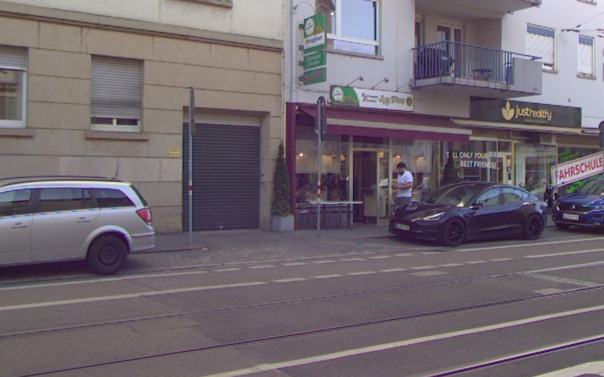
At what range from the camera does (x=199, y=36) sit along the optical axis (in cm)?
1524

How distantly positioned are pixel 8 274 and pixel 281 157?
8.02 metres

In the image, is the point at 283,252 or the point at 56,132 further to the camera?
the point at 56,132

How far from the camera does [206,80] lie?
1539 centimetres

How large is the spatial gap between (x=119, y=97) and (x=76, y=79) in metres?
1.04

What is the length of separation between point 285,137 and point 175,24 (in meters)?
4.02

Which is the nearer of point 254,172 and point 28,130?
point 28,130

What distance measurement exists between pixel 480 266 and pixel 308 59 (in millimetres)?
8196

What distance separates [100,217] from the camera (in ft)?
33.8

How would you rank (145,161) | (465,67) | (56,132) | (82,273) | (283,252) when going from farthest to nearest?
(465,67)
(145,161)
(56,132)
(283,252)
(82,273)

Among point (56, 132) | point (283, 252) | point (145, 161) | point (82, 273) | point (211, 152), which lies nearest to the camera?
point (82, 273)

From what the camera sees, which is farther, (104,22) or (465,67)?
(465,67)

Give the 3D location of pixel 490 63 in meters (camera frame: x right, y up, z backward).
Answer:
(6.45, 4.11, -21.44)

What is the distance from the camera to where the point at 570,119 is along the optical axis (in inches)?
919

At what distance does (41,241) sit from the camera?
388 inches

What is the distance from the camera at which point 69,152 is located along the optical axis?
13.8m

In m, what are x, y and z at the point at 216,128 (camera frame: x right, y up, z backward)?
(-2.17, 1.47, -15.99)

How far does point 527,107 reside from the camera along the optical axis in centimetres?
2210

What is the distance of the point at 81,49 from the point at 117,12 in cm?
116

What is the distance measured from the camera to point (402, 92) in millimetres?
18815

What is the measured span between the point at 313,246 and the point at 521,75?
10.1 meters

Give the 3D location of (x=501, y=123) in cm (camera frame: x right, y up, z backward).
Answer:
(682, 213, -2151)

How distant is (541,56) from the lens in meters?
22.6
